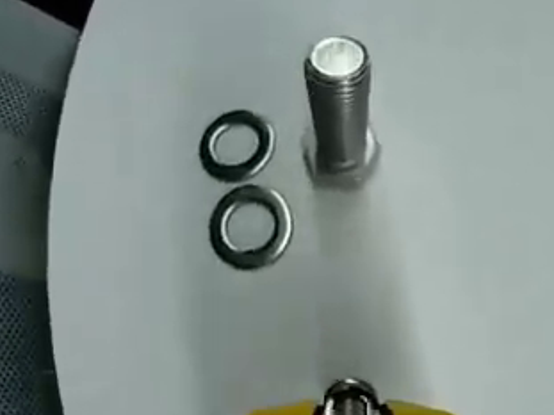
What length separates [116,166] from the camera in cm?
18.6

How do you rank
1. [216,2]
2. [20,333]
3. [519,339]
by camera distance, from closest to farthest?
[519,339], [20,333], [216,2]

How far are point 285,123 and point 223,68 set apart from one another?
0.052 metres

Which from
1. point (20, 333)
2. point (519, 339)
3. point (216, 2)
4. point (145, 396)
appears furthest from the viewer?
point (216, 2)

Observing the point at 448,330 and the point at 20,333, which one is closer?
the point at 448,330

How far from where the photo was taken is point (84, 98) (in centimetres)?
20.9

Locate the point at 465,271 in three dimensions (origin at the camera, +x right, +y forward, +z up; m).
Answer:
(0.077, 0.140, -0.026)

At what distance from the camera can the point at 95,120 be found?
200 mm

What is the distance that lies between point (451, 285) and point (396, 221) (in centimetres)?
3.6

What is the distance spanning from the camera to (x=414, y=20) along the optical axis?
7.25 inches

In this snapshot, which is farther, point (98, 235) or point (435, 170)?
point (98, 235)

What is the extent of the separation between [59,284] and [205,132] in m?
0.109

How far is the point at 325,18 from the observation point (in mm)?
193

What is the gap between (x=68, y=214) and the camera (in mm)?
184

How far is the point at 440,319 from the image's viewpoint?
5.35 inches

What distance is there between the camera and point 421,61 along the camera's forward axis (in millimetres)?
174

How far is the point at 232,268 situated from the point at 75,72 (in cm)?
18.0

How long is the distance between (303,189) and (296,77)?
0.061m

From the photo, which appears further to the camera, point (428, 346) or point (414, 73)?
point (414, 73)

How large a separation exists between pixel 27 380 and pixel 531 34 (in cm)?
35.4

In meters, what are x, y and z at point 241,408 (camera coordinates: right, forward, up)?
(-0.017, 0.139, -0.082)

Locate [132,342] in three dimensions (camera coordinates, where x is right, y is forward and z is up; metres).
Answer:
(-0.068, 0.156, -0.060)

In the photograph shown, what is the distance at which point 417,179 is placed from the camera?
0.156 meters
